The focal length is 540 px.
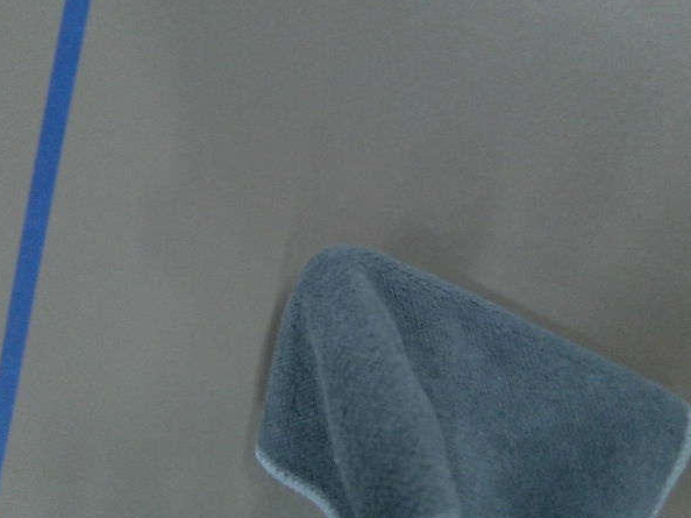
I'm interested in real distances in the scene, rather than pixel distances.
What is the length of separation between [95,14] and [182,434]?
17.4 centimetres

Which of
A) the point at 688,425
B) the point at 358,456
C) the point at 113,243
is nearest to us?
the point at 358,456

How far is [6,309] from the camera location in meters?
0.230

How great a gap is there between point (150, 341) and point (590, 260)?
0.597ft

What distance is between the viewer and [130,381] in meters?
0.230

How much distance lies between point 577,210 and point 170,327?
171 millimetres

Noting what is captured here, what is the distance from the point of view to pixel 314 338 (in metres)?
0.187

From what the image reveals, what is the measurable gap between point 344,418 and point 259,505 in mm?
100

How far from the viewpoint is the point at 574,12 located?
197 millimetres

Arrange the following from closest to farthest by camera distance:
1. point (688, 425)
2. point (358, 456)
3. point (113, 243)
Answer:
point (358, 456), point (688, 425), point (113, 243)

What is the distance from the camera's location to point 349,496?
0.509 ft

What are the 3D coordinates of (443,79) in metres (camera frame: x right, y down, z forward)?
(0.037, -0.068, 0.204)

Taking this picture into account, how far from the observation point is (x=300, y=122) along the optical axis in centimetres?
21.0

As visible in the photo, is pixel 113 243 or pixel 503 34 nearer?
pixel 503 34

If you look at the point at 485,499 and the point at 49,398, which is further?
the point at 49,398

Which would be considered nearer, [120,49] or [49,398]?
[120,49]

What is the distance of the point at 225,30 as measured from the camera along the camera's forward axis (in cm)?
20.7

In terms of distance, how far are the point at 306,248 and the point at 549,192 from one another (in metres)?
0.097

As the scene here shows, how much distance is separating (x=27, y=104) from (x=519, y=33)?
0.194 metres

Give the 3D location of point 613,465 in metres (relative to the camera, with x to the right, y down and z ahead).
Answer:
(0.099, 0.076, 0.197)

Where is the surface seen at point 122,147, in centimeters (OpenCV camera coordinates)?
(-8.9, -4.5, 21.6)

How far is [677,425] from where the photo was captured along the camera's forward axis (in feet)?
0.639

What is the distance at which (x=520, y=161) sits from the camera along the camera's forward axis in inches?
8.11
